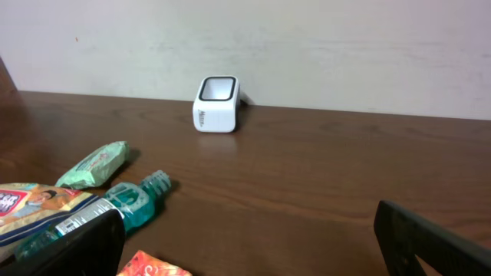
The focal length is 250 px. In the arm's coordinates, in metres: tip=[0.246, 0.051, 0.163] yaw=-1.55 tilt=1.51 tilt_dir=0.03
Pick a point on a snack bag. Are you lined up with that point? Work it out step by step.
Snack bag: at (36, 204)
Where the gripper would land if it went straight down: below the image
Error right in the image ≈ -0.269 m
Error up in the image ≈ 0.164 m
Image right, in the arm's axes = (cos(yaw), sin(yaw)) = (cos(-1.55), sin(-1.55)) = (0.021, -1.000)
Image up, in the arm's axes = (-sin(yaw), cos(yaw)) = (1.000, 0.021)
Move = error right × image right + error up × image up = -0.269 × (0.021, -1.000) + 0.164 × (1.000, 0.021) = (0.158, 0.272) m
New position = tip + move = (0.246, 0.051) + (0.158, 0.272) = (0.404, 0.323) m
Length of the move = √(0.158² + 0.272²) = 0.315 m
Lined up (within 0.02 m)? 0.315 ≥ 0.02, so no
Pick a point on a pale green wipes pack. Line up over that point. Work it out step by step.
Pale green wipes pack: at (93, 171)
Where the gripper would land if it went straight down: below the image
Error right in the image ≈ -0.233 m
Error up in the image ≈ 0.232 m
Image right, in the arm's axes = (cos(yaw), sin(yaw)) = (cos(-1.55), sin(-1.55)) = (0.021, -1.000)
Image up, in the arm's axes = (-sin(yaw), cos(yaw)) = (1.000, 0.021)
Move = error right × image right + error up × image up = -0.233 × (0.021, -1.000) + 0.232 × (1.000, 0.021) = (0.227, 0.238) m
New position = tip + move = (0.246, 0.051) + (0.227, 0.238) = (0.473, 0.289) m
Length of the move = √(0.227² + 0.238²) = 0.329 m
Lined up before moving (within 0.02 m)? 0.329 ≥ 0.02, so no
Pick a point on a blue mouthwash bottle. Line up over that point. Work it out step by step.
Blue mouthwash bottle: at (128, 198)
Where the gripper would land if it went straight down: below the image
Error right in the image ≈ -0.152 m
Error up in the image ≈ 0.168 m
Image right, in the arm's axes = (cos(yaw), sin(yaw)) = (cos(-1.55), sin(-1.55)) = (0.021, -1.000)
Image up, in the arm's axes = (-sin(yaw), cos(yaw)) = (1.000, 0.021)
Move = error right × image right + error up × image up = -0.152 × (0.021, -1.000) + 0.168 × (1.000, 0.021) = (0.165, 0.156) m
New position = tip + move = (0.246, 0.051) + (0.165, 0.156) = (0.411, 0.207) m
Length of the move = √(0.165² + 0.156²) = 0.227 m
Lined up before moving (within 0.02 m)? 0.227 ≥ 0.02, so no
